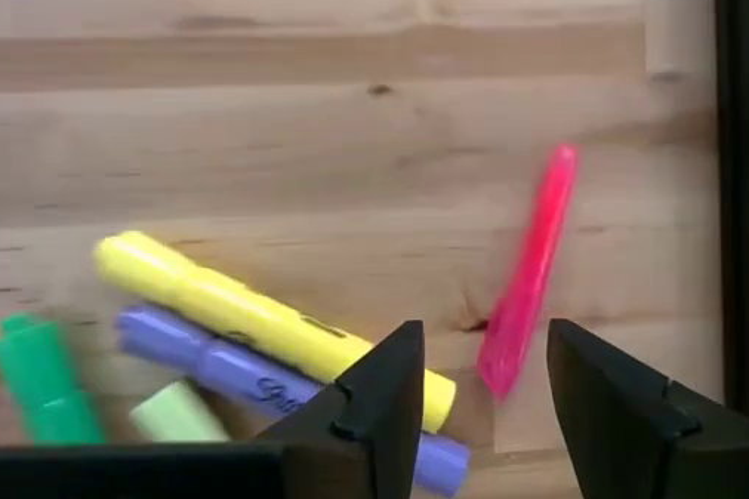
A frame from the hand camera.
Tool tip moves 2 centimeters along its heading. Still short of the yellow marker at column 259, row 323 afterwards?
Yes
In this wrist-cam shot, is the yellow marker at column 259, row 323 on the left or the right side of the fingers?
Left
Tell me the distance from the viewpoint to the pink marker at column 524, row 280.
Approximately 17.3 centimeters
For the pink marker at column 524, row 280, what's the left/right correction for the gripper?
1.7 centimeters right
